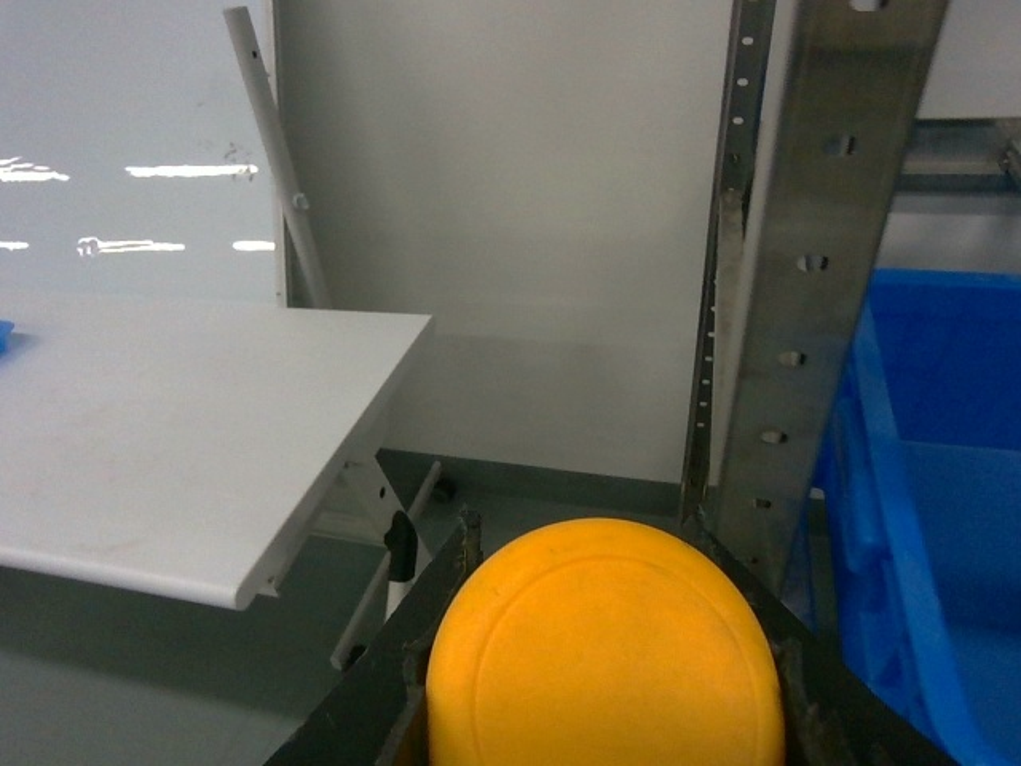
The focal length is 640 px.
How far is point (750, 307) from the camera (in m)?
0.298
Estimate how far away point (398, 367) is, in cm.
80.8
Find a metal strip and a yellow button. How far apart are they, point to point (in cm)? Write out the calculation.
Metal strip: at (855, 71), depth ≈ 23.1 cm
Yellow button: at (597, 645), depth ≈ 6.6 cm
Offset across the image ≈ 18.6 cm
Depth offset = 23.1 - 6.6 = 16.5 cm
Distance = √(offset across the image² + depth offset²) = √(18.6² + 16.5²) = 24.9 cm
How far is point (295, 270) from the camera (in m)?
0.986
